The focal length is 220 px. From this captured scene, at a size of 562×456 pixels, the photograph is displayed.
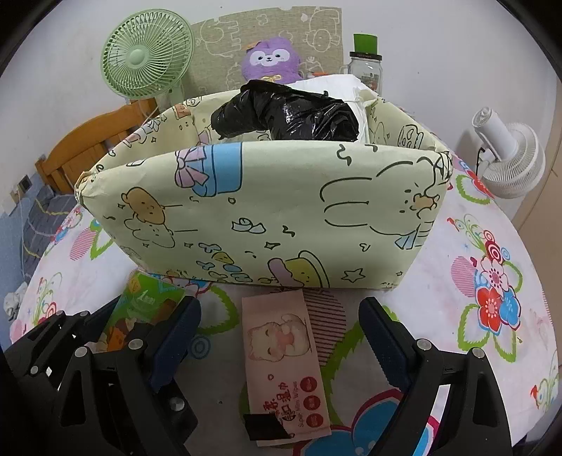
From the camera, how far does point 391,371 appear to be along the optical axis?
70 millimetres

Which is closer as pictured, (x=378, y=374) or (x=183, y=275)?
(x=378, y=374)

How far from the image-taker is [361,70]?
33.3cm

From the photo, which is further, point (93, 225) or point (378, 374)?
point (93, 225)

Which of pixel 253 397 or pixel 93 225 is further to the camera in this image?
pixel 93 225

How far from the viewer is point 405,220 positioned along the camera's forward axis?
0.266 feet

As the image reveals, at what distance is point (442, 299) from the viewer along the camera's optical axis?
12.1 centimetres

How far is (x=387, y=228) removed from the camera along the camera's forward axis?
0.086m

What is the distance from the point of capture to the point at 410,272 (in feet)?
0.460

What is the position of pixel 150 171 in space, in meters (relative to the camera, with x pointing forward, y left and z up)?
(0.072, 0.051, 0.027)

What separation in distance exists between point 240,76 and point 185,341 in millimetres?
636

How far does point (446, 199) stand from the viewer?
0.189 metres

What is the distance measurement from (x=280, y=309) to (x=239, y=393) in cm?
5.8

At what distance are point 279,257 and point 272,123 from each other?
73 mm

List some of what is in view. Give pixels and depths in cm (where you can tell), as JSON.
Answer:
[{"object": "crumpled black plastic bag", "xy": [288, 114], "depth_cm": 10.0}, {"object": "white fan", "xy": [506, 154]}]

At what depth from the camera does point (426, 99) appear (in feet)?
1.443

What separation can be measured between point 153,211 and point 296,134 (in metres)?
0.079

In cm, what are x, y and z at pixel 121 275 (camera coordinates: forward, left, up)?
(16.6, 15.2, -3.4)
